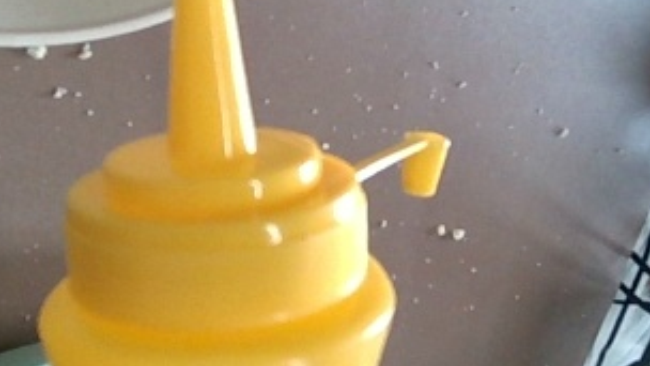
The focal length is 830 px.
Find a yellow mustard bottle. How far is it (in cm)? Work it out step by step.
Pixel: (214, 322)
Endpoints: (67, 278), (376, 365)
Size in the image = sqrt((376 - 67)**2 + (365 - 278)**2) = 321 px
Physical size ~ 3.6 cm
Distance = focal length * physical size / size in the image = 830 * 3.6 / 321 = 9.3 cm
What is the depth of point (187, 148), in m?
0.092
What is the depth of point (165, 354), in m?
0.084
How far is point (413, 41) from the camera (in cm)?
30.1
